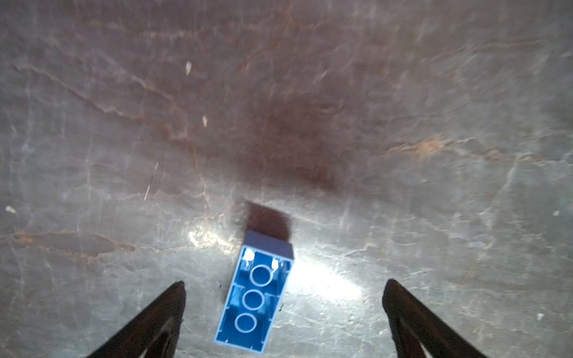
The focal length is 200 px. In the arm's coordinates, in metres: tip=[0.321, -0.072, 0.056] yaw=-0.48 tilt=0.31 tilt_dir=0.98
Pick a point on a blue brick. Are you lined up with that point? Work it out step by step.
Blue brick: pixel (263, 267)
Going straight down, the gripper lands at: (281, 263)
Gap right in the image ≈ -0.010 m
Gap up in the image ≈ -0.004 m
Image right, in the arm's axes = (cos(yaw), sin(yaw)) = (cos(-0.48), sin(-0.48)) = (0.887, -0.462)
Image up, in the arm's axes = (-sin(yaw), cos(yaw)) = (0.462, 0.887)
Move = gap right × image right + gap up × image up = -0.010 × (0.887, -0.462) + (-0.004) × (0.462, 0.887) = (-0.011, 0.001) m
New position = tip + move = (0.321, -0.072) + (-0.011, 0.001) = (0.310, -0.071) m
Length of the move = √((-0.011)² + 0.001²) = 0.011 m
Lined up (within 0.02 m)? 0.011 < 0.02, so yes
